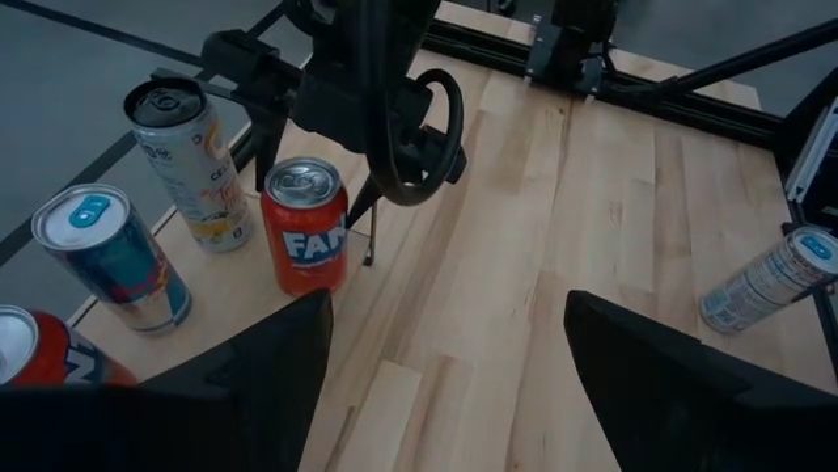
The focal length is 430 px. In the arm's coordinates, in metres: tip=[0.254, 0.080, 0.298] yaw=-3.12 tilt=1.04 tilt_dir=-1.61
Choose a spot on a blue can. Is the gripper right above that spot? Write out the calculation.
Blue can: pixel (92, 234)
Where the gripper would land: below the picture
Offset right in the picture ≈ -0.202 m
Offset up in the picture ≈ 0.109 m
Picture right, in the arm's axes = (cos(yaw), sin(yaw)) = (cos(-3.12), sin(-3.12)) = (-1.000, -0.022)
Picture up, in the arm's axes = (-sin(yaw), cos(yaw)) = (0.022, -1.000)
Move = offset right * picture right + offset up * picture up = -0.202 * (-1.000, -0.022) + 0.109 * (0.022, -1.000) = (0.204, -0.105) m
New position = tip + move = (0.254, 0.080) + (0.204, -0.105) = (0.458, -0.025) m
Length of the move = sqrt(0.204^2 + (-0.105)^2) = 0.229 m
Lined up (within 0.02 m)? 0.229 >= 0.02, so no
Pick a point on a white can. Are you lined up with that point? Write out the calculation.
White can: pixel (795, 266)
Where the gripper would land: below the picture
Offset right in the picture ≈ 0.347 m
Offset up in the picture ≈ 0.170 m
Picture right, in the arm's axes = (cos(yaw), sin(yaw)) = (cos(-3.12), sin(-3.12)) = (-1.000, -0.022)
Picture up, in the arm's axes = (-sin(yaw), cos(yaw)) = (0.022, -1.000)
Move = offset right * picture right + offset up * picture up = 0.347 * (-1.000, -0.022) + 0.170 * (0.022, -1.000) = (-0.343, -0.178) m
New position = tip + move = (0.254, 0.080) + (-0.343, -0.178) = (-0.089, -0.098) m
Length of the move = sqrt((-0.343)^2 + (-0.178)^2) = 0.386 m
Lined up (within 0.02 m)? 0.386 >= 0.02, so no
